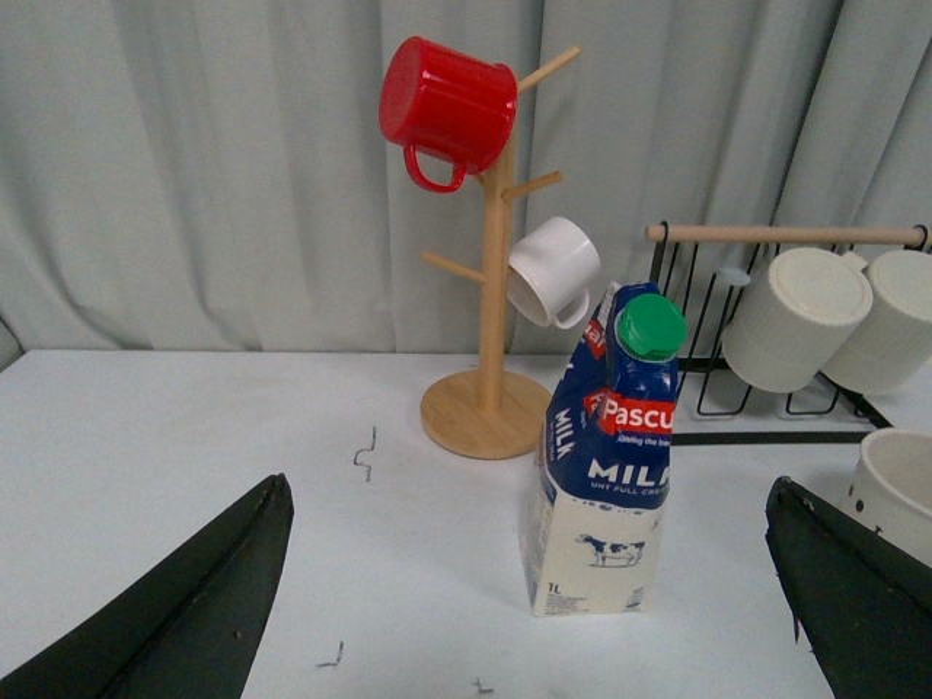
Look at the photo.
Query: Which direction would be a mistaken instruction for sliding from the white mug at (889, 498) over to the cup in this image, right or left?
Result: right
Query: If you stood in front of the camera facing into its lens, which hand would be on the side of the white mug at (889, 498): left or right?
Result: left
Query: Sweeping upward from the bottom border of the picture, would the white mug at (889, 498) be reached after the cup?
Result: no
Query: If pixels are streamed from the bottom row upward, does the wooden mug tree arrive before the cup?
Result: yes
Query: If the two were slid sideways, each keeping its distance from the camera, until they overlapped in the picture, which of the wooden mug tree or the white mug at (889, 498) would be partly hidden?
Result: the wooden mug tree
